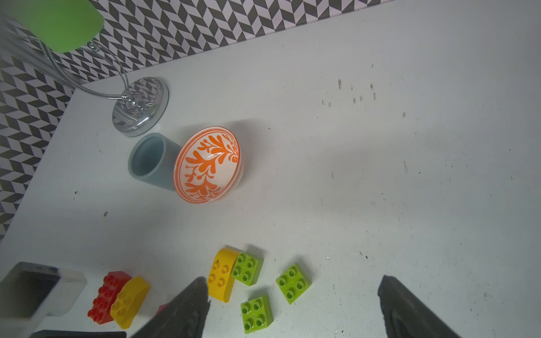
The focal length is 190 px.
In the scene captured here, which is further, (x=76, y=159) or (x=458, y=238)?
(x=76, y=159)

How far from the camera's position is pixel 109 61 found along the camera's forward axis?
0.519m

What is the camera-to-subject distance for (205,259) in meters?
0.290

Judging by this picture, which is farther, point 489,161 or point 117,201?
point 117,201

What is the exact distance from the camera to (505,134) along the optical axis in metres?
0.234

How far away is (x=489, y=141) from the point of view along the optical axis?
237 mm

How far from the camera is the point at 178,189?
0.284 metres

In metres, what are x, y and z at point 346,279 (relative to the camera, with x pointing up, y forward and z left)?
(-0.119, 0.233, -0.078)

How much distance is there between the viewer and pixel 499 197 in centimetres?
21.7

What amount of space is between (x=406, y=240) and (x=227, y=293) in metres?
0.240

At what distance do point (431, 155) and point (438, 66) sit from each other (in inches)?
5.54

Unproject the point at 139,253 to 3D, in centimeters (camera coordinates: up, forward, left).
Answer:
(-12.6, 32.8, 25.0)

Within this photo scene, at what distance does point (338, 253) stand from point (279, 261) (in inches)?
3.09

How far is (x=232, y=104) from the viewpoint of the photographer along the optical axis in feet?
1.233

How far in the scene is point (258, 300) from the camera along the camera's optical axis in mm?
237

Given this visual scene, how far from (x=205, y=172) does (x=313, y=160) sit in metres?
0.183

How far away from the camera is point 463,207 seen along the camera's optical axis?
0.223 metres

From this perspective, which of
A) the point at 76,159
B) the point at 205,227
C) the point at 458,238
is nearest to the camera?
the point at 458,238

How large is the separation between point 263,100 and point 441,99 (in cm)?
27.8

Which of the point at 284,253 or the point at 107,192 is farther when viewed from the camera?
the point at 107,192

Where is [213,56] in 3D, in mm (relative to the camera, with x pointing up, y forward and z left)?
(258, 439, 160)

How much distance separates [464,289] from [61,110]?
971mm

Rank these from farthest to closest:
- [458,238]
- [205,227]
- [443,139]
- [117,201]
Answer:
1. [117,201]
2. [205,227]
3. [443,139]
4. [458,238]
